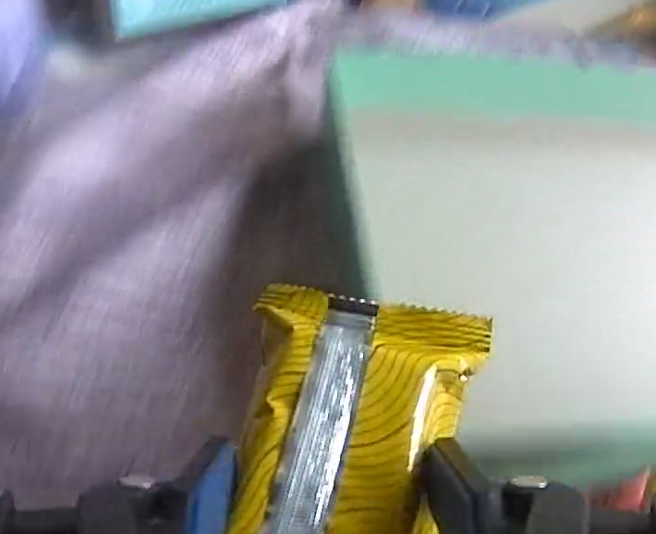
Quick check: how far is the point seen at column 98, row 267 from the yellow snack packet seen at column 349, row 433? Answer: About 19.8 centimetres.
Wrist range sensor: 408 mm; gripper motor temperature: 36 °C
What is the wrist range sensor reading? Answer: The wrist range sensor reads 408 mm.
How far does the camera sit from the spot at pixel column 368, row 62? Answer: Around 37.5 centimetres.
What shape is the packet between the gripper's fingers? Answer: It is roughly rectangular, with a flat crimped edge at the top.
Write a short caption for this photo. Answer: Gripper holding a small wrapped packet
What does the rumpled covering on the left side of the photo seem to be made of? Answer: Woven fabric
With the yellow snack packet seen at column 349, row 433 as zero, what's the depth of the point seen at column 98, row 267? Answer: 16.2 centimetres behind.
